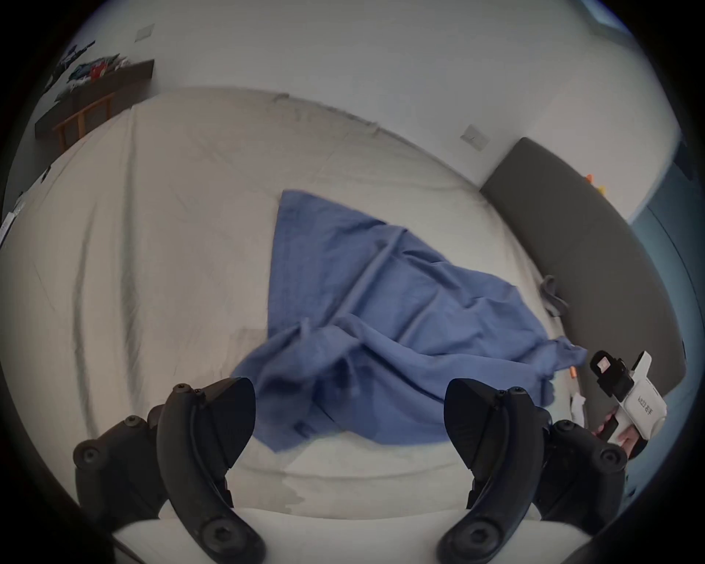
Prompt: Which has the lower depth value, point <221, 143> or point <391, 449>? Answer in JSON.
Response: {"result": "point <391, 449>"}

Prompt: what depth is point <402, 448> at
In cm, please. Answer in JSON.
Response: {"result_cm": 16.2}

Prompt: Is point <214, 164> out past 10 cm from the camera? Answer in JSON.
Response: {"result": true}

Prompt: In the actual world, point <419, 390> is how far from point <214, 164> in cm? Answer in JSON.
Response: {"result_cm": 44.9}

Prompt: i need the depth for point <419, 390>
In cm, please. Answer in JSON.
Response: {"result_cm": 19.1}

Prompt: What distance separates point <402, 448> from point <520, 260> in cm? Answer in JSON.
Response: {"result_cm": 84.1}

